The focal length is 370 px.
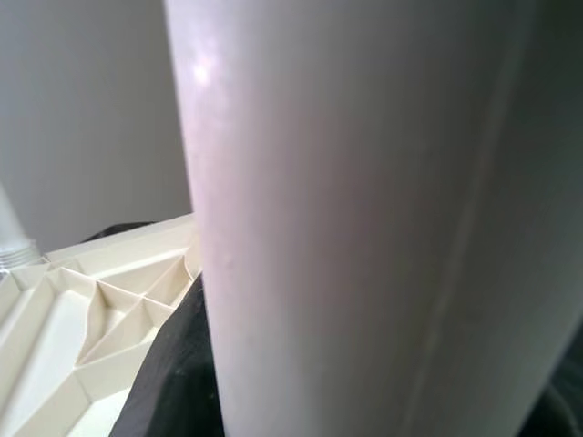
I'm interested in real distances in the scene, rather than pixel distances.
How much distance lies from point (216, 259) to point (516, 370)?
53 millimetres

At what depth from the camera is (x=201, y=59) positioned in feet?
0.162

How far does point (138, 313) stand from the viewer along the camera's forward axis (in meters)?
0.375

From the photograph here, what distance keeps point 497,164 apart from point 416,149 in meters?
0.010

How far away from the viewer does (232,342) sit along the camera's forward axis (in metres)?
0.060

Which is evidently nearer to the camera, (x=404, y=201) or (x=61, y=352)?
(x=404, y=201)

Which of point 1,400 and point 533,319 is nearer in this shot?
point 533,319

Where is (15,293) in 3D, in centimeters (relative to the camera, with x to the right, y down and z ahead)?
(-34.9, 10.0, 46.0)

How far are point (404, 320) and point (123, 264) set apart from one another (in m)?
0.506

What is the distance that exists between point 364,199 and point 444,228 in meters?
0.011

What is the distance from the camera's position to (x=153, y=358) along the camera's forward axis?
61 millimetres

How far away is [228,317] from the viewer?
6.0cm

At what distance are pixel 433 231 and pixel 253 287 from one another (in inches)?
1.05

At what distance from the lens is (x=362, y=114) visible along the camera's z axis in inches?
1.72

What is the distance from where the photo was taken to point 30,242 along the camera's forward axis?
0.505 m

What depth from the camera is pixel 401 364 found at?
0.055m

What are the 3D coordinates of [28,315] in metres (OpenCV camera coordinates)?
(-0.285, 0.110, 0.396)

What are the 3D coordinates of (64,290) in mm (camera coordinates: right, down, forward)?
(-286, 97, 459)

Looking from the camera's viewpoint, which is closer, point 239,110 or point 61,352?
point 239,110

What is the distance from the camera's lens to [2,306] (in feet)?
1.422

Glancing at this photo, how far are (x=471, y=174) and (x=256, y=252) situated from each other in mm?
30
